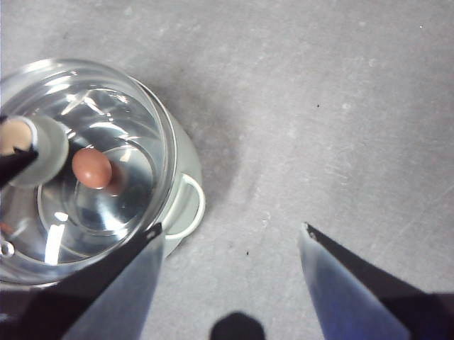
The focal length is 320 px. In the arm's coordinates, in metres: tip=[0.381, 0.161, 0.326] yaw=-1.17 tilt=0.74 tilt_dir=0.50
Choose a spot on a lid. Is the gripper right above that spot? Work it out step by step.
Lid: at (106, 106)
Spot straight below the gripper: (251, 272)
Error right in the picture ≈ -0.167 m
Error up in the picture ≈ 0.182 m
Picture right, in the arm's axes = (cos(yaw), sin(yaw)) = (cos(-1.17), sin(-1.17)) = (0.390, -0.921)
Picture up, in the arm's axes = (-sin(yaw), cos(yaw)) = (0.921, 0.390)
Move = error right * picture right + error up * picture up = -0.167 * (0.390, -0.921) + 0.182 * (0.921, 0.390) = (0.102, 0.225) m
New position = tip + move = (0.381, 0.161) + (0.102, 0.225) = (0.483, 0.386) m
Distance to move = sqrt(0.102^2 + 0.225^2) = 0.247 m
Lined up (within 0.02 m)? 0.247 >= 0.02, so no
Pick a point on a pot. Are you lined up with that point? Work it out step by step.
Pot: at (186, 205)
Spot straight below the gripper: (251, 272)
Error right in the picture ≈ -0.067 m
Error up in the picture ≈ 0.063 m
Picture right, in the arm's axes = (cos(yaw), sin(yaw)) = (cos(-1.17), sin(-1.17)) = (0.390, -0.921)
Picture up, in the arm's axes = (-sin(yaw), cos(yaw)) = (0.921, 0.390)
Move = error right * picture right + error up * picture up = -0.067 * (0.390, -0.921) + 0.063 * (0.921, 0.390) = (0.032, 0.086) m
New position = tip + move = (0.381, 0.161) + (0.032, 0.086) = (0.413, 0.247) m
Distance to move = sqrt(0.032^2 + 0.086^2) = 0.092 m
Lined up (within 0.02 m)? 0.092 >= 0.02, so no
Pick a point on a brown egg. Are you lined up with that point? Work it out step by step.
Brown egg: at (91, 168)
Spot straight below the gripper: (251, 272)
Error right in the picture ≈ -0.186 m
Error up in the picture ≈ 0.114 m
Picture right, in the arm's axes = (cos(yaw), sin(yaw)) = (cos(-1.17), sin(-1.17)) = (0.390, -0.921)
Picture up, in the arm's axes = (-sin(yaw), cos(yaw)) = (0.921, 0.390)
Move = error right * picture right + error up * picture up = -0.186 * (0.390, -0.921) + 0.114 * (0.921, 0.390) = (0.032, 0.216) m
New position = tip + move = (0.381, 0.161) + (0.032, 0.216) = (0.413, 0.377) m
Distance to move = sqrt(0.032^2 + 0.216^2) = 0.218 m
Lined up (within 0.02 m)? 0.218 >= 0.02, so no
